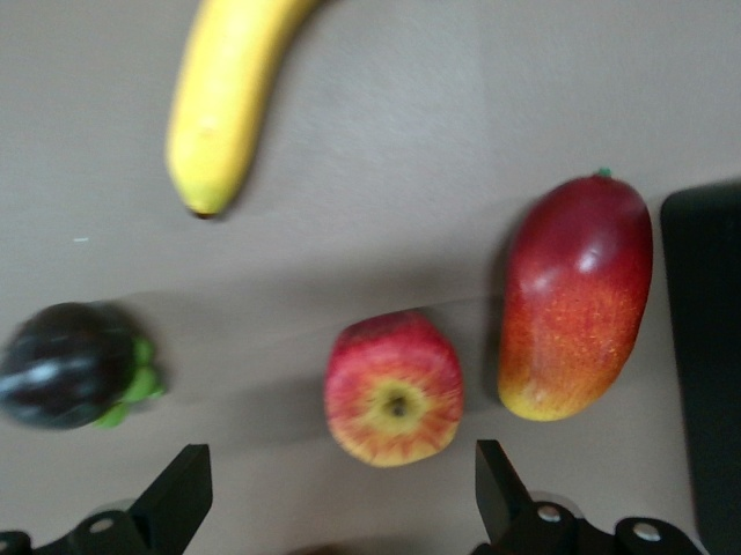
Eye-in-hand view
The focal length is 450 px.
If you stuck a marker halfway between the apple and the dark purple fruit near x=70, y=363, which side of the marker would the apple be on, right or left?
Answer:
Right
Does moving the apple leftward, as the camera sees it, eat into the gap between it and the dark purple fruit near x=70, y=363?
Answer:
Yes
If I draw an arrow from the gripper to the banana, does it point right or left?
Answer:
Left
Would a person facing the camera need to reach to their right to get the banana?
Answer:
Yes
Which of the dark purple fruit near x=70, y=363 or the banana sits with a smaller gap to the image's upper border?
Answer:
The banana
